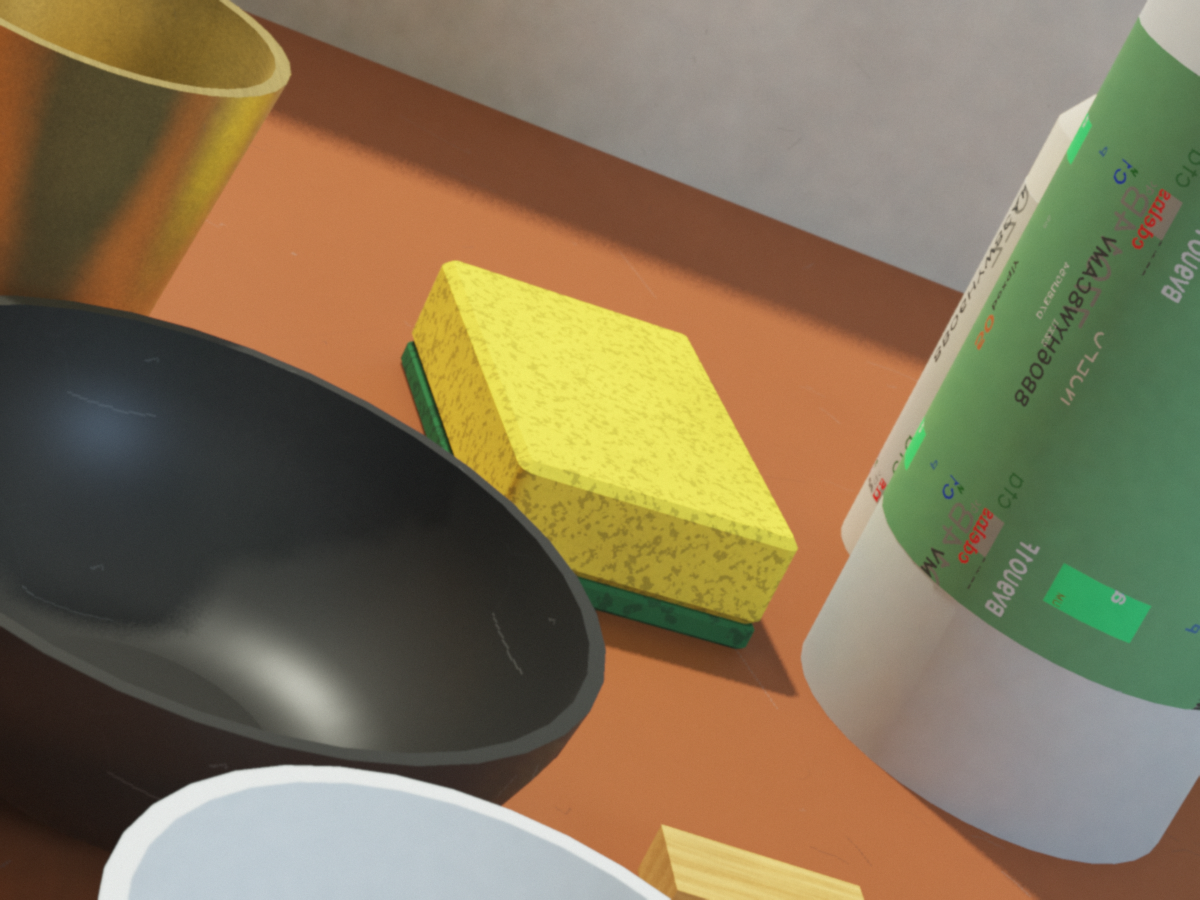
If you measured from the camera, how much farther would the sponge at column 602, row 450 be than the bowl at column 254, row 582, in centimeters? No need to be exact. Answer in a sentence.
The offset in depth of the sponge at column 602, row 450 relative to the bowl at column 254, row 582 is 8 cm.
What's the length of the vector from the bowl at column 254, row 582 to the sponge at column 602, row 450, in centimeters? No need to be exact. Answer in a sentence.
The real-world distance between the bowl at column 254, row 582 and the sponge at column 602, row 450 is approximately 11 cm.
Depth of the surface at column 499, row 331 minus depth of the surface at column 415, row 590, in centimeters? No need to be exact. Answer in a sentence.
Relative to the surface at column 415, row 590, the surface at column 499, row 331 is further back by 12 cm.
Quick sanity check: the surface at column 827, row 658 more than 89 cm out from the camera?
no
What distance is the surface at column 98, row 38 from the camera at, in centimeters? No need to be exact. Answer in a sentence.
In this image, the depth of the surface at column 98, row 38 is roughly 56 cm.
